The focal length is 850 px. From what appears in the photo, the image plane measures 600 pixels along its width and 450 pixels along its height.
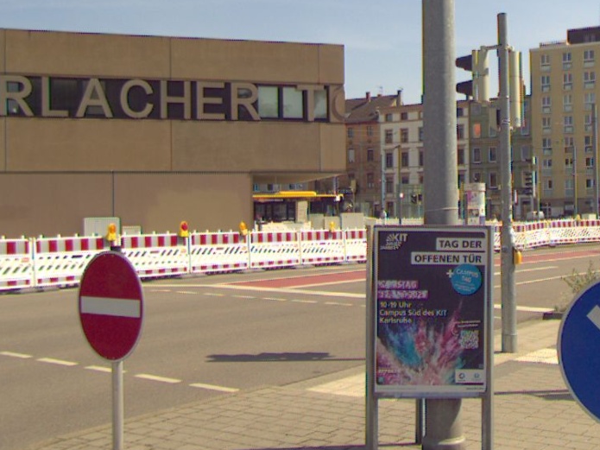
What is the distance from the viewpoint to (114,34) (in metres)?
30.3

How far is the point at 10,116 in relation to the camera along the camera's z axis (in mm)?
29614

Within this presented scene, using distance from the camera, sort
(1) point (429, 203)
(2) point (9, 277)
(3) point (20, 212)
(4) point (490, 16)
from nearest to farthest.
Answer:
1. (1) point (429, 203)
2. (4) point (490, 16)
3. (2) point (9, 277)
4. (3) point (20, 212)

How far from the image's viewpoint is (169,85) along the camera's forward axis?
101 feet

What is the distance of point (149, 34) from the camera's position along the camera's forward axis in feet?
100

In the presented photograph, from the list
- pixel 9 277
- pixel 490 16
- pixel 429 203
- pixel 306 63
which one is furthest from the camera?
pixel 306 63

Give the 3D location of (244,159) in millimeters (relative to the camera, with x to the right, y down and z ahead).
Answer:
(-1962, -2311, 31371)

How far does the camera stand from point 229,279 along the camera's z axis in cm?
1683

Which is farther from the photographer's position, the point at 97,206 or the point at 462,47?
the point at 97,206

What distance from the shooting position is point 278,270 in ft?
62.4

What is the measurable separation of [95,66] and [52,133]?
2.67 meters

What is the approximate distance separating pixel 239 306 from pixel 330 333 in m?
2.67

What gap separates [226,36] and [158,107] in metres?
3.53

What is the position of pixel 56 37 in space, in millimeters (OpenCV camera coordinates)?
(-8271, -6192, 29893)

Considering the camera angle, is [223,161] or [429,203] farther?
[223,161]

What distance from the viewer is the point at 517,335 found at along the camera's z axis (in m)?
9.48

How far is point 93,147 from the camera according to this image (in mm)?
30214

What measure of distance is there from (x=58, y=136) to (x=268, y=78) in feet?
25.0

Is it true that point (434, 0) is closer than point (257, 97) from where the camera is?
Yes

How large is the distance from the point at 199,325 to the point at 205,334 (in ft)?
2.51

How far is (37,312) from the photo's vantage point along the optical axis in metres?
11.9

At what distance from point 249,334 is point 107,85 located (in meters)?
22.2

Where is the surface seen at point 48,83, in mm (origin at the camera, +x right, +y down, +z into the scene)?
(-8559, -4694, 30129)
